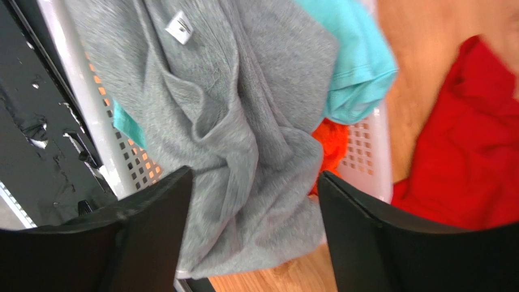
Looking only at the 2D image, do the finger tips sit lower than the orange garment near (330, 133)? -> yes
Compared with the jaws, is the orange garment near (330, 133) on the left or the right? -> right
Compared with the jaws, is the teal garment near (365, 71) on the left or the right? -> right
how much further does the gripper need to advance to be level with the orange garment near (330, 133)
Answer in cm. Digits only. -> 12.2
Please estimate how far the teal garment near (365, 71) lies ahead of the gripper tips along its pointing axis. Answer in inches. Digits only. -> 4.1
